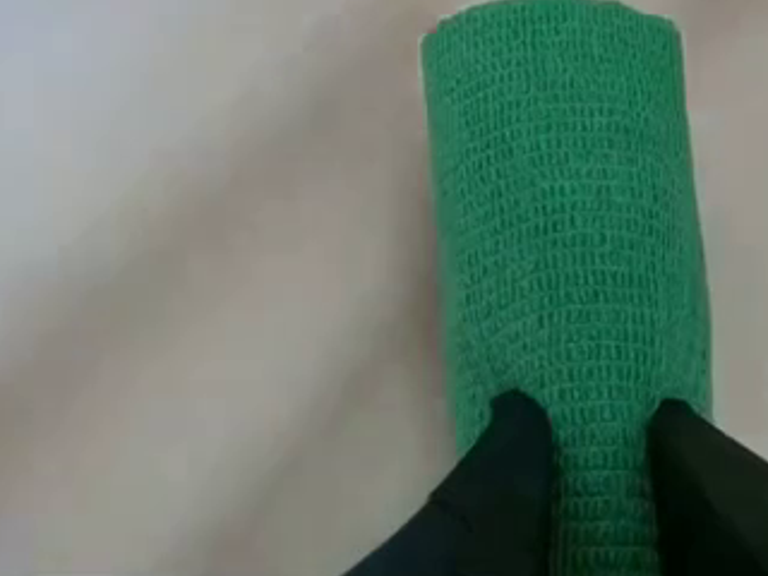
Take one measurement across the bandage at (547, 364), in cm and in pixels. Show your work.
True size ~ 3.8 cm
Opposite edges: (448, 373), (708, 350)
Apparent size = sqrt((708 - 448)**2 + (373 - 350)**2) = 261 px
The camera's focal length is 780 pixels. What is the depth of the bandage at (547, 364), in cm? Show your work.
Distance from the camera = focal length * true size / apparent size = 780 * 3.8 / 261 = 11.4 cm
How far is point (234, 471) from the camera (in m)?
0.128
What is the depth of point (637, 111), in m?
0.120
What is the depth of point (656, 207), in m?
0.116
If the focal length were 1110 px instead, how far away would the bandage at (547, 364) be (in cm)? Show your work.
Distance from the camera = focal length * true size / apparent size = 1110 * 3.8 / 261 = 16.2 cm
